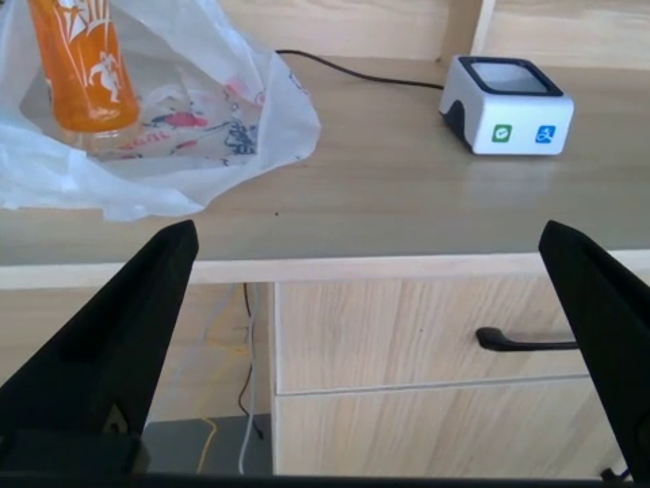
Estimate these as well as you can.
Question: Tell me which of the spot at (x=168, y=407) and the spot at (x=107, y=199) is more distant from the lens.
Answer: spot at (x=168, y=407)

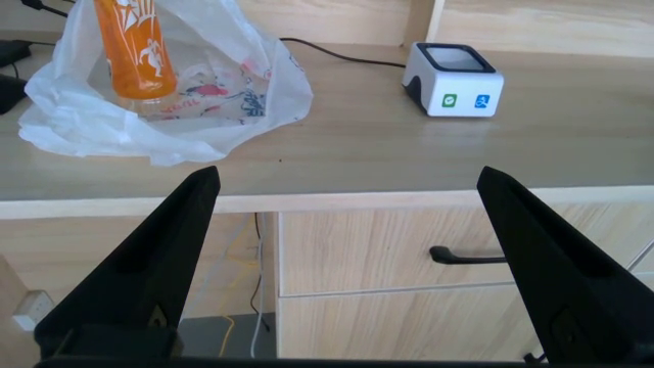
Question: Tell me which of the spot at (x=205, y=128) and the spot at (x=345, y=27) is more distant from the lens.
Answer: spot at (x=345, y=27)

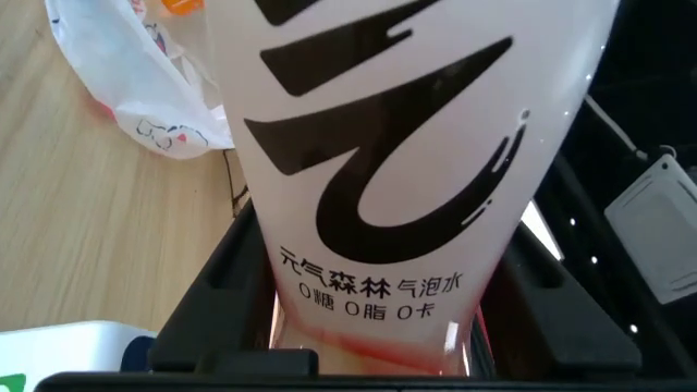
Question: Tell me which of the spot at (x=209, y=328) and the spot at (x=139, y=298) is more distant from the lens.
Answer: spot at (x=139, y=298)

